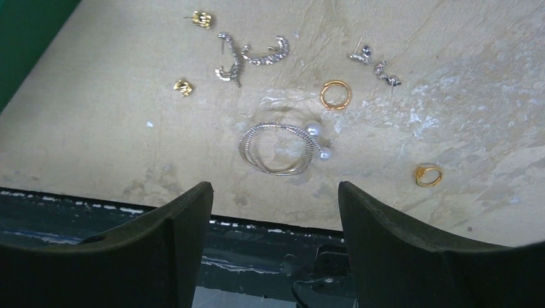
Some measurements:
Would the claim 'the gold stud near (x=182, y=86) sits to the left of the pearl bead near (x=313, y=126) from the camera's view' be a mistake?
no
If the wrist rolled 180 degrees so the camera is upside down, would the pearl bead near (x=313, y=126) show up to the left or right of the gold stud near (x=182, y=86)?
left
